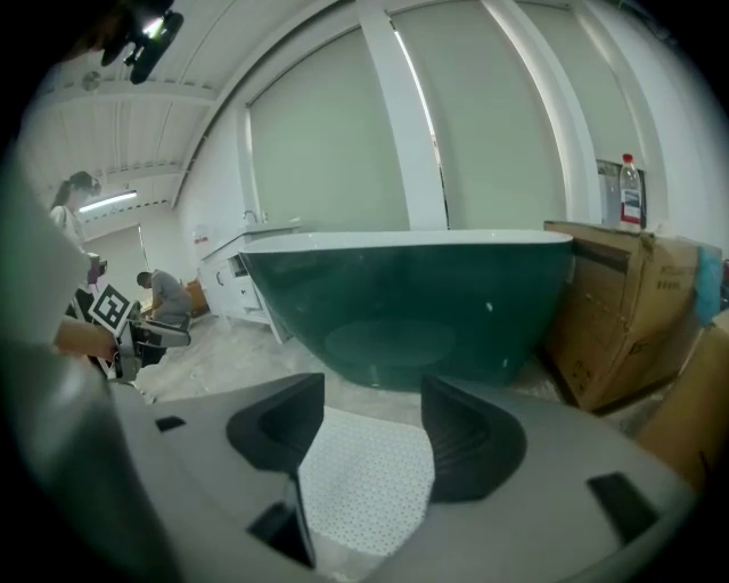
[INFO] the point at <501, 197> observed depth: 80.0 centimetres
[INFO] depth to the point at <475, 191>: 85.7 centimetres
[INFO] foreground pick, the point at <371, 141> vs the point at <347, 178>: the point at <371, 141>
